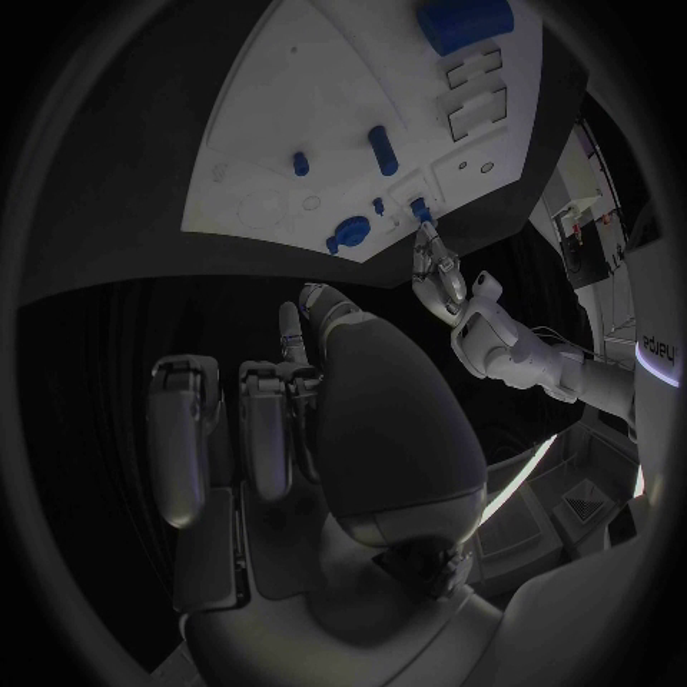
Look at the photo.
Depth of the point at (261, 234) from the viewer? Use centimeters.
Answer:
approximately 24.4 cm
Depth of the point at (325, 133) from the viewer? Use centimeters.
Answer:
approximately 12.3 cm
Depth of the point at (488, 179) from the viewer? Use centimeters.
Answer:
approximately 21.6 cm
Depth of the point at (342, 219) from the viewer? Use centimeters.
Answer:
approximately 27.7 cm
